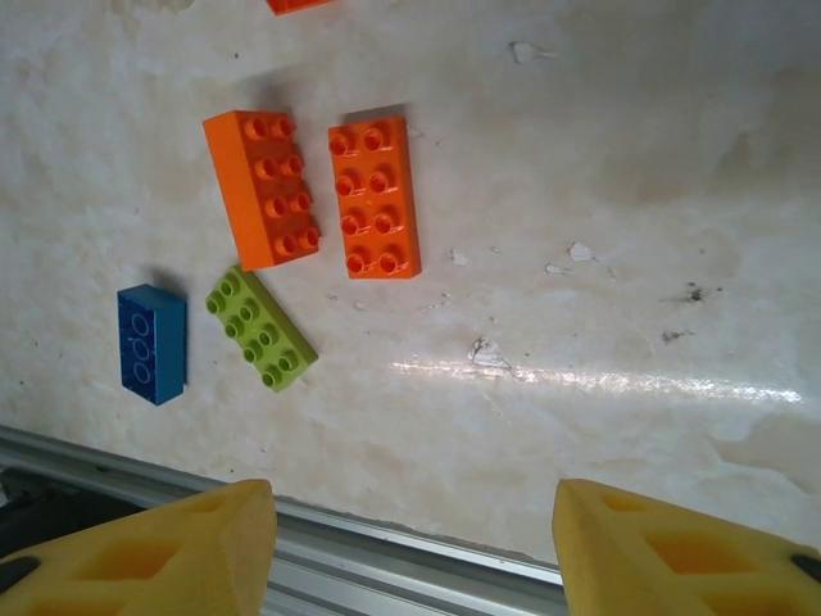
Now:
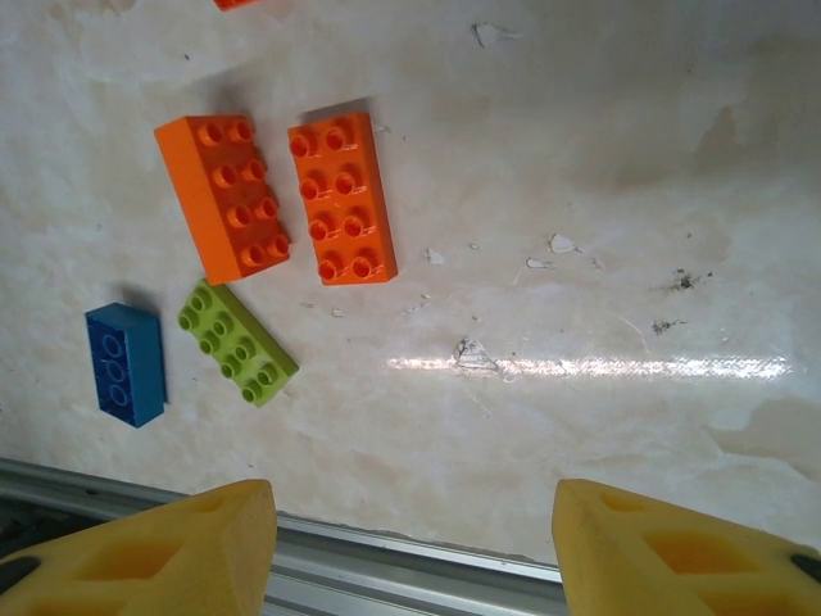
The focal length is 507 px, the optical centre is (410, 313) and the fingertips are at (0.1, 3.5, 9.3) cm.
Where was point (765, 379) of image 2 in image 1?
[767, 392]
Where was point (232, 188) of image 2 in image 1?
[271, 180]
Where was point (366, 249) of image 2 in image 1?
[393, 246]
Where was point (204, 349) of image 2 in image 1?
[229, 333]
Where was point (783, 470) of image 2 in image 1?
[779, 481]
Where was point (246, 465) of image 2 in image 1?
[259, 449]
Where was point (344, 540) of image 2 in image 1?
[347, 531]
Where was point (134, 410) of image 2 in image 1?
[155, 387]
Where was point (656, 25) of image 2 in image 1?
[683, 51]
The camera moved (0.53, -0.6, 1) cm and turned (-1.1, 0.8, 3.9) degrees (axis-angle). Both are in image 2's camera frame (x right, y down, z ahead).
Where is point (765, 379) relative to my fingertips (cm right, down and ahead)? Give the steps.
In image 1: (767, 392)
Lens distortion: small
Without the rotation = (767, 392) rotated by (1.1, -0.8, -3.9) degrees = (760, 357)
Shift in y = 357 - 379 = -22 px
Pixels from centre = 357 - 313 = 44 px
Depth = (focal length * move down - pixels from centre * move ahead) / shift = (507 * (-0.6) - 44 * 1) / (-22) = (-304.2 - 44) / (-22) = -348.2 / (-22) = 15.8 cm
Right of the camera = (x - centre x) * depth / focal length = (765 - 410) * 15.8 / 507 = 11.1 cm
Down from the camera = (y - centre y) * depth / focal length = (379 - 313) * 15.8 / 507 = 2.1 cm
From the fingertips = (right, down, depth) - fingertips = (11.1, 2.1, 15.8) - (0.1, 3.5, 9.3) = (11.0, -1.4, 6.5) cm
Between the fingers? no
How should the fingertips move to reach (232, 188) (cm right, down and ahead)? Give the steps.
In image 1: (271, 180)
Lens distortion: small
Without the rotation = (271, 180) rotated by (1.1, -0.8, -3.9) degrees = (253, 179)
Shift in x = 253 - 232 = 21 px
Pixels from centre = 253 - 410 = -157 px
Depth = (focal length * move right - pixels from centre * move ahead) / shift = (507 * 0.53 - (-157) * 1) / 21 = (268.71 - (-157)) / 21 = 425.71 / 21 = 20.3 cm
Right of the camera = (x - centre x) * depth / focal length = (232 - 410) * 20.3 / 507 = -7.1 cm
Down from the camera = (y - centre y) * depth / focal length = (188 - 313) * 20.3 / 507 = -5.0 cm
From the fingertips = (right, down, depth) - fingertips = (-7.1, -5.0, 20.3) - (0.1, 3.5, 9.3) = (-7.2, -8.5, 11.0) cm
Between the fingers? no
